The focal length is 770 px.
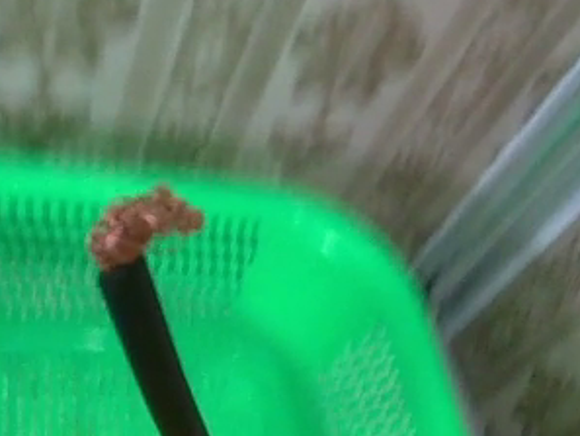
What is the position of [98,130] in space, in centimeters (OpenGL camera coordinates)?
(-9.4, 4.3, -37.1)

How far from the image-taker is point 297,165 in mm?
428

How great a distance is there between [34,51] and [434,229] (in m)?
0.288

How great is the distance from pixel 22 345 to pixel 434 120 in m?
0.248

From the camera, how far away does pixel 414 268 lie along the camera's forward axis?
0.534 m

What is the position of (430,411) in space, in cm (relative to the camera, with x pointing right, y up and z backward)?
(6.1, -8.4, -33.2)

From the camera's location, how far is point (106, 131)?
0.373 m

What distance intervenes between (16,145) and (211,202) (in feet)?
0.328

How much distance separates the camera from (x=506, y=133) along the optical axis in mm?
450

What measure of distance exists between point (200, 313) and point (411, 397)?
0.127 m

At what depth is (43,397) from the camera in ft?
1.189

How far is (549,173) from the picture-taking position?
1.479 feet

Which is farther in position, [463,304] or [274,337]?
[463,304]

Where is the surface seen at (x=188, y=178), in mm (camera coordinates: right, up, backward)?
(-49, 18, -365)

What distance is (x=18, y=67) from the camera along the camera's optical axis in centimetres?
33.1

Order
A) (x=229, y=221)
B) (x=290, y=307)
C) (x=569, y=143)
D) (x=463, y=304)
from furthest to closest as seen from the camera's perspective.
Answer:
(x=463, y=304)
(x=569, y=143)
(x=290, y=307)
(x=229, y=221)

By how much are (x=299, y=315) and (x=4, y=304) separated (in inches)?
5.92

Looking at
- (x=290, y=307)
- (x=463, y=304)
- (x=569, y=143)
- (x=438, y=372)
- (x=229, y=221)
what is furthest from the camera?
(x=463, y=304)

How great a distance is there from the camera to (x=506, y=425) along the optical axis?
49.6cm

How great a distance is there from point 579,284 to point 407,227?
0.109 m

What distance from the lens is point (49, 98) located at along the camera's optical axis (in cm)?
34.9

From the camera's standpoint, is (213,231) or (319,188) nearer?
(213,231)

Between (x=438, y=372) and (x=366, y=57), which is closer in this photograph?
(x=438, y=372)
